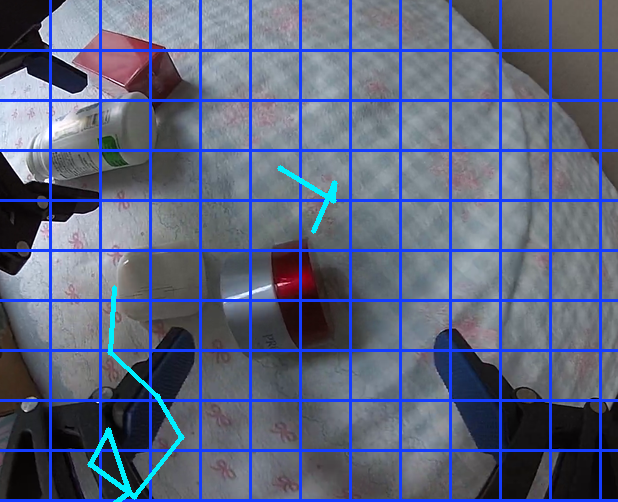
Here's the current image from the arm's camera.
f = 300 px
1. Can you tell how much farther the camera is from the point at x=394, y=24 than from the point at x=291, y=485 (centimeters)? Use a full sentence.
Depth-wise, the point at x=394, y=24 exceeds the point at x=291, y=485 by 6.8 centimeters.
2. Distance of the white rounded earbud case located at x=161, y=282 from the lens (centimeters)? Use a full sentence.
The depth at the white rounded earbud case located at x=161, y=282 is 14.8 centimeters.
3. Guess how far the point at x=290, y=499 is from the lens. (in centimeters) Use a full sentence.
By my estimate, the point at x=290, y=499 is 13.3 centimeters from the camera.
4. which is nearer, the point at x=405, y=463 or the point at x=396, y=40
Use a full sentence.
Comparing the point at x=405, y=463 with the point at x=396, y=40, the nearer to the camera is the point at x=405, y=463.
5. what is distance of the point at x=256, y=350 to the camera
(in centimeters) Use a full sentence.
Looking through the camera, the point at x=256, y=350 is about 12.3 centimeters away.
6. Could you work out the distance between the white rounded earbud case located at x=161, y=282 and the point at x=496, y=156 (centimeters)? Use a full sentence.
The white rounded earbud case located at x=161, y=282 and the point at x=496, y=156 sit about 23.5 centimeters from each other.
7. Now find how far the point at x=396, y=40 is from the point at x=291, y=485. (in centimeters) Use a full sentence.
The vector from the point at x=291, y=485 to the point at x=396, y=40 has a length of 33.6 centimeters.
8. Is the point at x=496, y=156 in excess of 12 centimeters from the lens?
yes
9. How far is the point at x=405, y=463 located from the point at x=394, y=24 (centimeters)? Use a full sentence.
Going straight from the point at x=405, y=463 to the point at x=394, y=24 covers 33.9 centimeters.
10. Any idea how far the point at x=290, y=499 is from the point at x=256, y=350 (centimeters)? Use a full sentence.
Measured in 3D, the distance from the point at x=290, y=499 to the point at x=256, y=350 is 10.8 centimeters.
